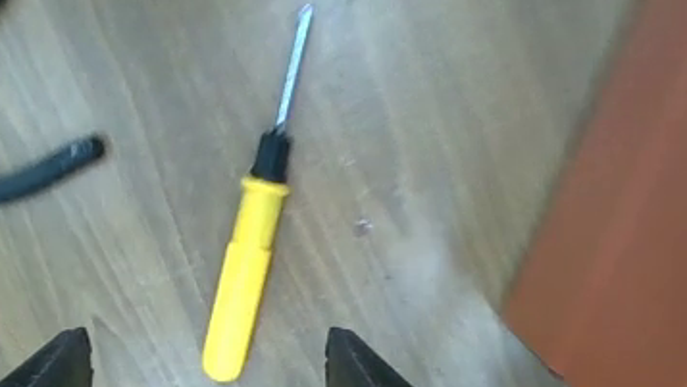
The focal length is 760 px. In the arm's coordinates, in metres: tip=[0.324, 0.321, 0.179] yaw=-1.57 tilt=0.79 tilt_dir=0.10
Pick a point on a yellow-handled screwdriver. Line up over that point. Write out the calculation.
Yellow-handled screwdriver: pixel (249, 272)
Spot straight below the gripper: (256, 265)
Offset right in the image ≈ -0.003 m
Offset up in the image ≈ -0.003 m
Image right, in the arm's axes = (cos(yaw), sin(yaw)) = (cos(-1.57), sin(-1.57)) = (0.001, -1.000)
Image up, in the arm's axes = (-sin(yaw), cos(yaw)) = (1.000, 0.001)
Move = offset right * image right + offset up * image up = -0.003 * (0.001, -1.000) + (-0.003) * (1.000, 0.001) = (-0.003, 0.003) m
Goal = tip + move = (0.324, 0.321) + (-0.003, 0.003) = (0.321, 0.324) m
Distance to move = sqrt((-0.003)^2 + 0.003^2) = 0.004 m
Lined up before moving (within 0.02 m)? 0.004 < 0.02, so yes
